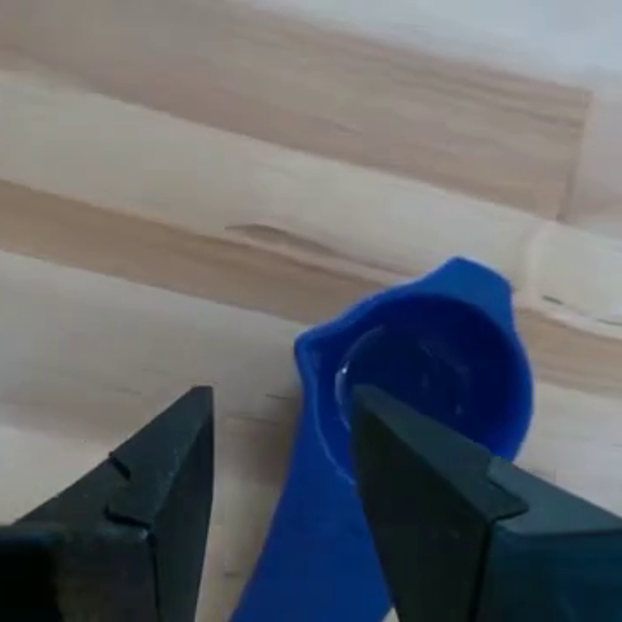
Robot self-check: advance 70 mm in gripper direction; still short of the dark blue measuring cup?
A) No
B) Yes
A)
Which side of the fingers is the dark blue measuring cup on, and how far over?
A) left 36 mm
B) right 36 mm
B)
